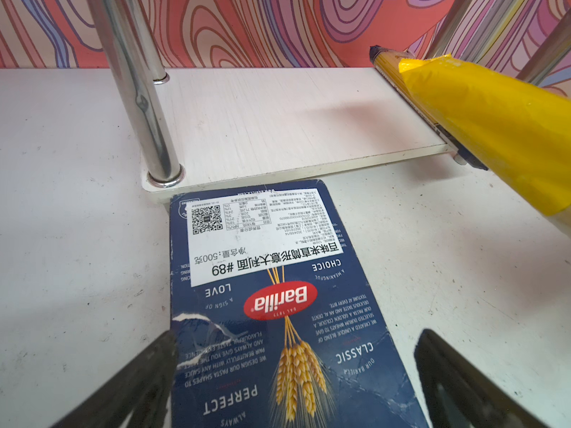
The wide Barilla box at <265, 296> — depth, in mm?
Around 163 millimeters.
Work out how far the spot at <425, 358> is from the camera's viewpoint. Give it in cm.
Roughly 8.4 centimeters from the viewpoint.
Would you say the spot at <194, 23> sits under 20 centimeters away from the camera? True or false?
false
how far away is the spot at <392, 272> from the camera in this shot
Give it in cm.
It's about 26.5 centimeters away.
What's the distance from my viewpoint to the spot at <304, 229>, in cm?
19.7 centimeters or so.
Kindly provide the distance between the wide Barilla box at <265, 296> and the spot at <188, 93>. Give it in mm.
256 millimeters or so.
